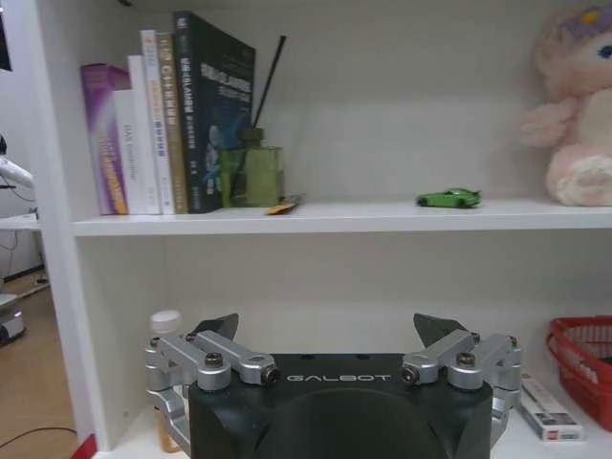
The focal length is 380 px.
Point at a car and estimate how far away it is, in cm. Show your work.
Pixel: (448, 198)
Endpoints: (418, 196), (480, 199)
Size in the image = √((480 - 418)² + (199 - 196)²) = 62 px
Physical size ≈ 7.8 cm
Distance from the camera = focal length · physical size / size in the image = 380 · 7.8 / 62 = 47.8 cm
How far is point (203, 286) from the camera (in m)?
0.74
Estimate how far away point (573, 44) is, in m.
0.54
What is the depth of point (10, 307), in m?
2.54
